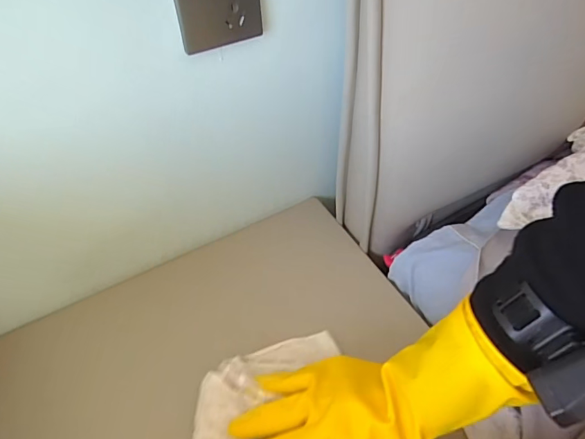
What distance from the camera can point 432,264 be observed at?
529mm

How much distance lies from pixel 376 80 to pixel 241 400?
1.450ft

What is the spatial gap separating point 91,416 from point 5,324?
0.531 ft

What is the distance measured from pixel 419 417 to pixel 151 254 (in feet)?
1.31

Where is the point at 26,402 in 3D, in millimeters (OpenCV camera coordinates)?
(-326, 223, 523)

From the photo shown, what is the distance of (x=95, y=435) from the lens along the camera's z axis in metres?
0.56

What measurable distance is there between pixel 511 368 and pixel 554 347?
0.118 ft

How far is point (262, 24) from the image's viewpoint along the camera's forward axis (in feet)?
1.41

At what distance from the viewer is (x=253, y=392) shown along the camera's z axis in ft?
1.39

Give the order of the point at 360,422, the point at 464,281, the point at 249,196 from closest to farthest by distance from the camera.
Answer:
the point at 360,422 → the point at 464,281 → the point at 249,196

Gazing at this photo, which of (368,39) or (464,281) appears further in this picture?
(368,39)

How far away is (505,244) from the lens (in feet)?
1.65

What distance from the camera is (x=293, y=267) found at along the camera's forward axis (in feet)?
2.19

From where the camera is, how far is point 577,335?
31.6cm

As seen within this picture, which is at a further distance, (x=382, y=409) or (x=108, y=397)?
(x=108, y=397)

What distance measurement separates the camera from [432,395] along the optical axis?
0.36m

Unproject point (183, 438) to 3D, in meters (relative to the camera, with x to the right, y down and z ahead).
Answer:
(-0.151, 0.297, 0.602)

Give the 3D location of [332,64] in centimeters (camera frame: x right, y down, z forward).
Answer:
(5.2, -20.4, 55.1)

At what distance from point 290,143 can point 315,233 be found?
5.74 inches

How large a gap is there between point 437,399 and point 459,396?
0.02 meters

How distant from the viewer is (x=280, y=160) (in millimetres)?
618

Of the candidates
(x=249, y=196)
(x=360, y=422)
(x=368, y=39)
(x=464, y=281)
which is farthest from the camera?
(x=249, y=196)

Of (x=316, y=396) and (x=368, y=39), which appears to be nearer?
(x=316, y=396)
